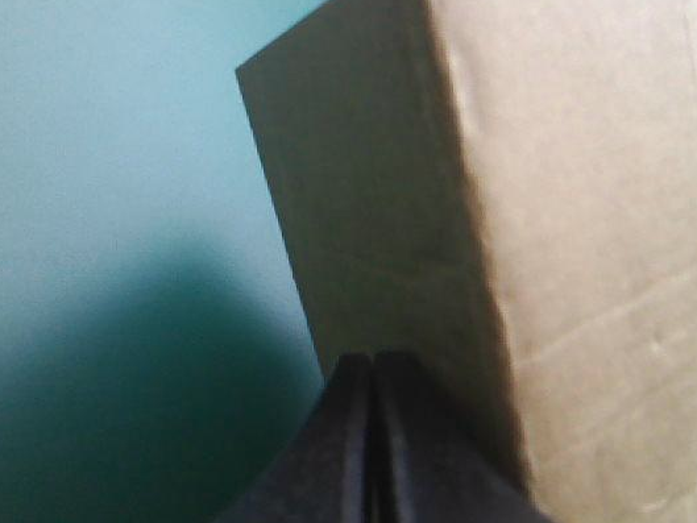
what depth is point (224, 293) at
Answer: roughly 16.0 in
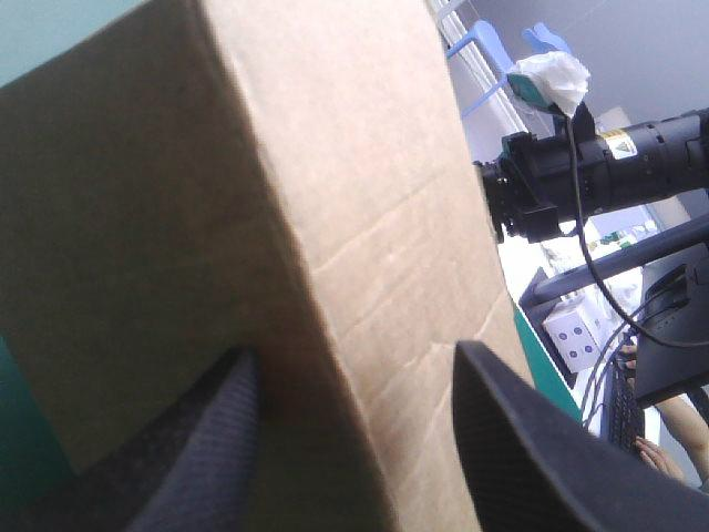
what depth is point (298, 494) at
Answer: roughly 4.9 in
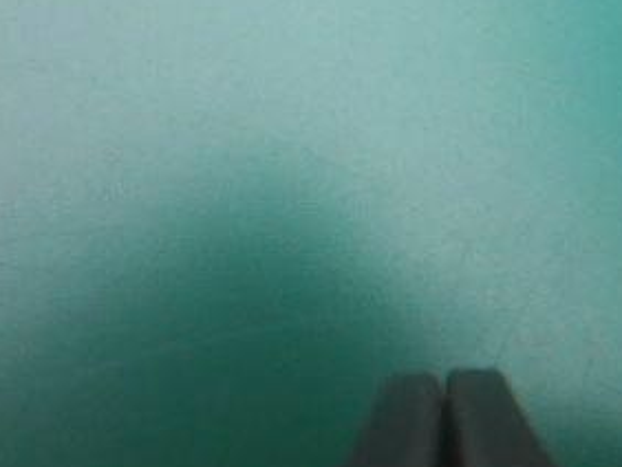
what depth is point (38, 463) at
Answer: roughly 12.3 in
